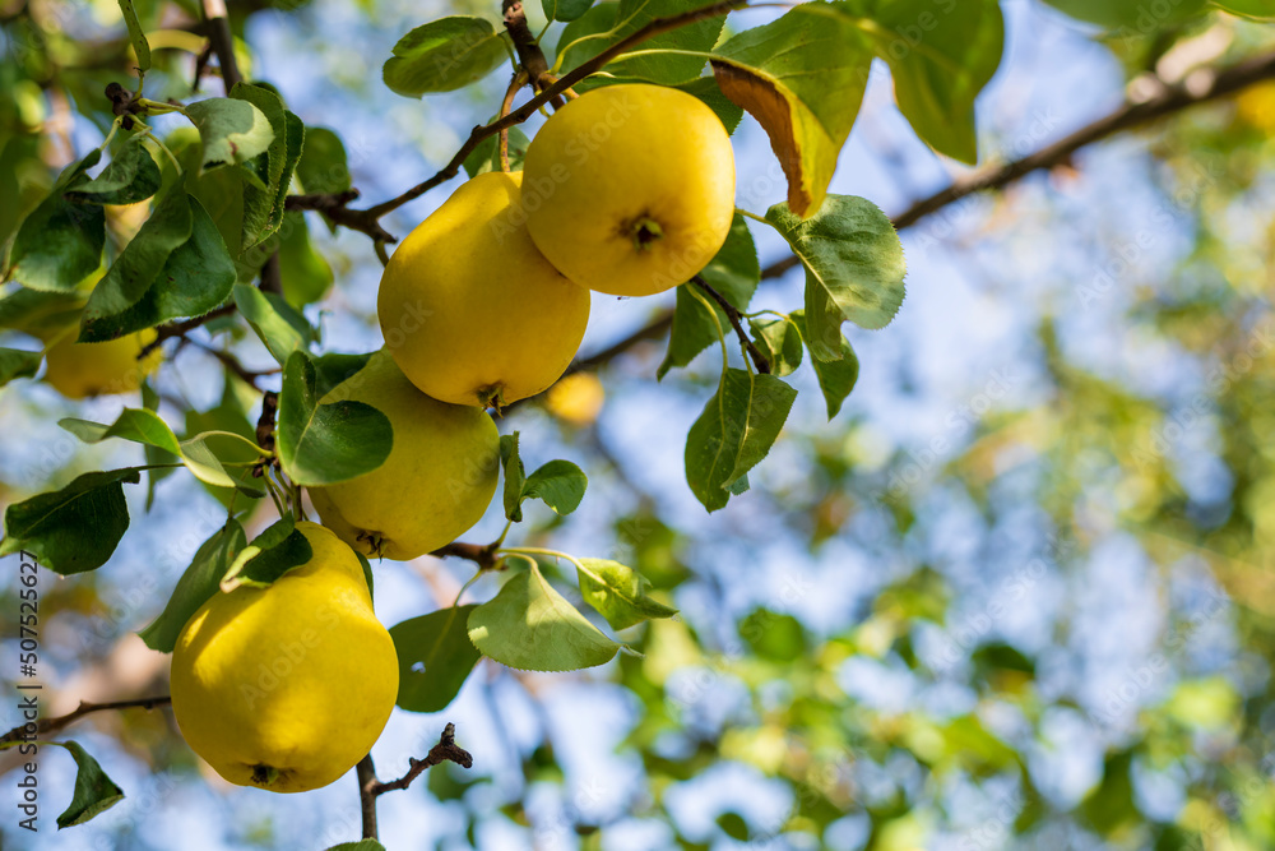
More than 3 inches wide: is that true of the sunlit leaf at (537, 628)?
no

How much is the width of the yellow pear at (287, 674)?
Around 3 inches across.

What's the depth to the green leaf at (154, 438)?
15 inches, roughly.

